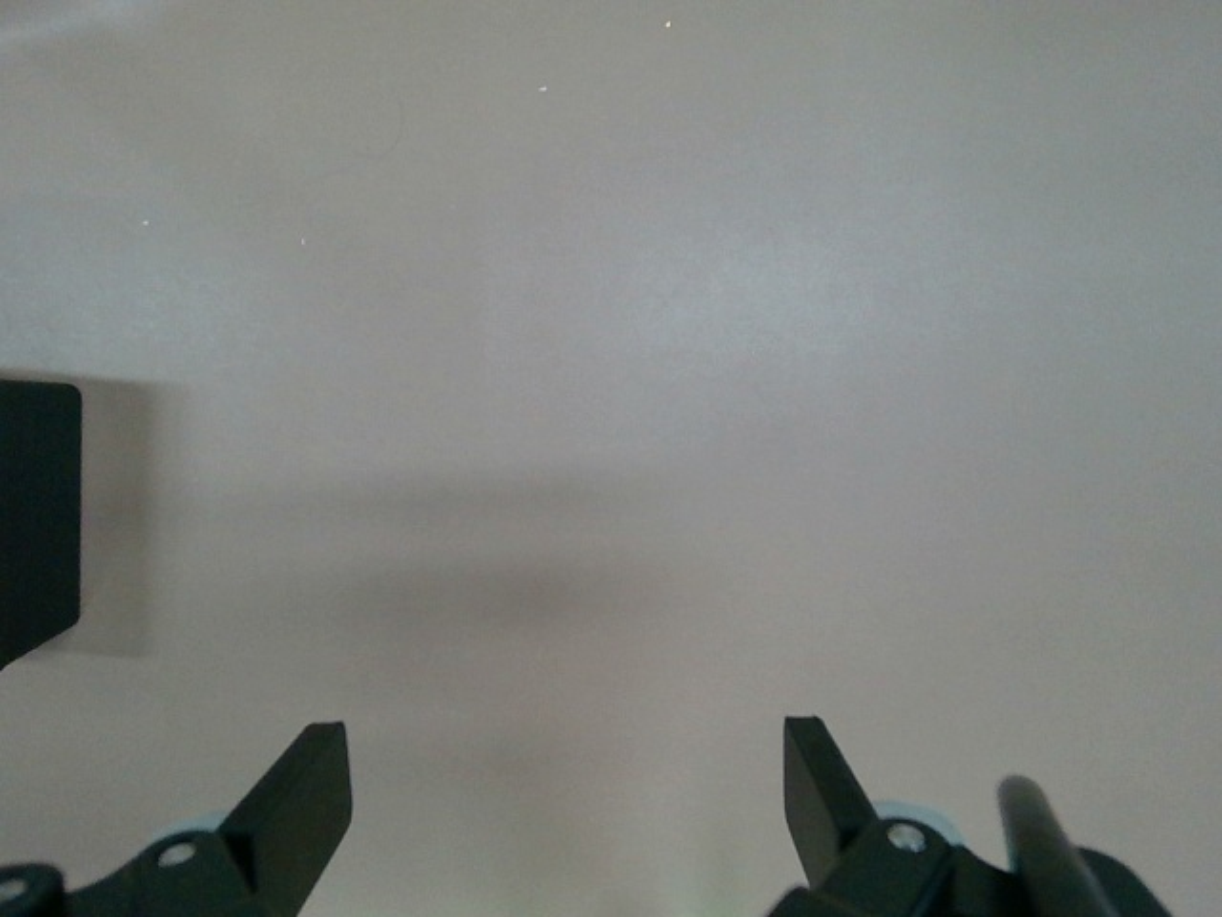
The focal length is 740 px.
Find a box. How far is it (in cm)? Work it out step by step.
Location: (35, 512)
Edge pixels: (41, 383), (41, 644)
Size in pixels = 644 - 383 = 261 px
True size ≈ 22.2 cm
Depth = focal length · true size / size in pixels = 740 · 22.2 / 261 = 62.9 cm
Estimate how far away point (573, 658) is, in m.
0.667
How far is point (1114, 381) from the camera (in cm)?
61.8
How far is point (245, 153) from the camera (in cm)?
62.4
